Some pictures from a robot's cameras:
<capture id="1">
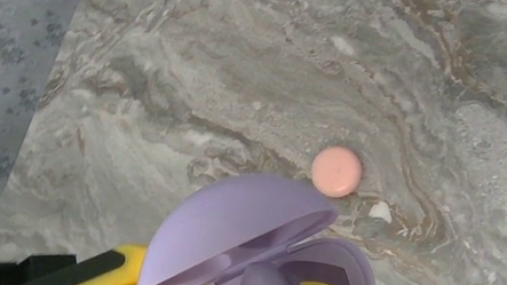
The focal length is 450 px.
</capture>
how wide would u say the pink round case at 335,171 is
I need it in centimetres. The pink round case at 335,171 has a width of 4.8 cm.
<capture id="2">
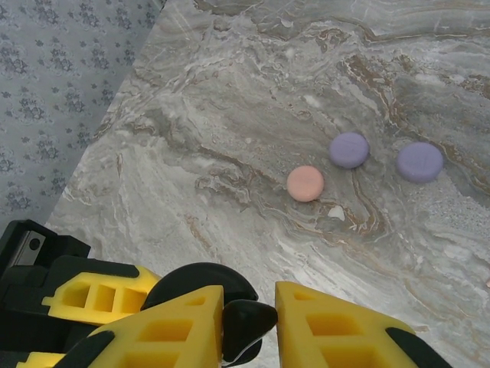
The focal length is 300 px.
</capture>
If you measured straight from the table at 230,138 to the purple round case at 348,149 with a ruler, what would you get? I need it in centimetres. Measured point to point, the table at 230,138 and the purple round case at 348,149 are 19.2 cm apart.
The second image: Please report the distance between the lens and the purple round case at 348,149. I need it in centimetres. From the lens, the purple round case at 348,149 is about 38.7 cm away.
